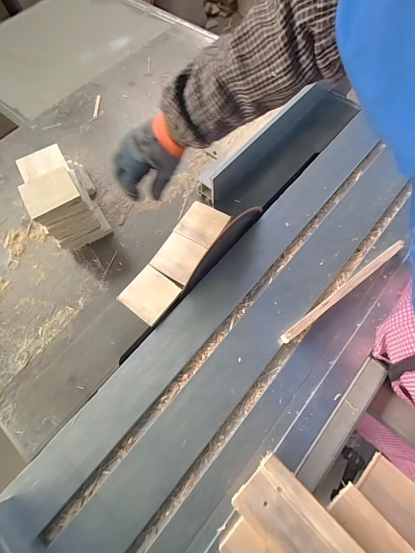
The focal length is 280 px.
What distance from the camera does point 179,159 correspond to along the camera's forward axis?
431 millimetres

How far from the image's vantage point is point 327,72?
31.2 centimetres

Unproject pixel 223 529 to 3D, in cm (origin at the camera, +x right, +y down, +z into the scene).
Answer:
(2.3, 36.0, 40.0)

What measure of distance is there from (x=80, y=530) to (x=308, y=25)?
69.2 centimetres

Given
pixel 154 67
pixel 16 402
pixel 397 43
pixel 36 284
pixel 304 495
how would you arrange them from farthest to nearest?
1. pixel 154 67
2. pixel 36 284
3. pixel 16 402
4. pixel 304 495
5. pixel 397 43

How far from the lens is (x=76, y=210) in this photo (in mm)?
512

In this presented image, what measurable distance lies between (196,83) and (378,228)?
465mm

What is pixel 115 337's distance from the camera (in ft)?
1.70

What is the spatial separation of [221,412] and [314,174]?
53.1cm

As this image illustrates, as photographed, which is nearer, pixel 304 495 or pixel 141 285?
pixel 304 495

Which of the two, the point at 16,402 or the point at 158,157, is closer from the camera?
the point at 158,157

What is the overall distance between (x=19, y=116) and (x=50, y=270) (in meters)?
0.52

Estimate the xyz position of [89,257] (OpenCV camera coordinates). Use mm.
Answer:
(-245, -40, 586)

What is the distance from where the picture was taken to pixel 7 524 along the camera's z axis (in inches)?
15.54

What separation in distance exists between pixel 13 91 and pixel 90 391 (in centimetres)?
88.9

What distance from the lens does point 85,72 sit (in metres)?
0.83

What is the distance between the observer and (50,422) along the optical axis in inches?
18.57

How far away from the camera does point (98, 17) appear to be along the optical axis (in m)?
0.97

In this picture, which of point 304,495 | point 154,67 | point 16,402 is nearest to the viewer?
point 304,495

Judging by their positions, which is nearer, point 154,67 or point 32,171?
point 32,171

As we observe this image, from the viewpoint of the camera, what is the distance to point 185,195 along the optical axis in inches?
25.01

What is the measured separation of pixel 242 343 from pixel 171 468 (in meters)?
0.22

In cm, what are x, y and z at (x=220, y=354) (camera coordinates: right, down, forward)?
(2.3, 13.6, 49.3)
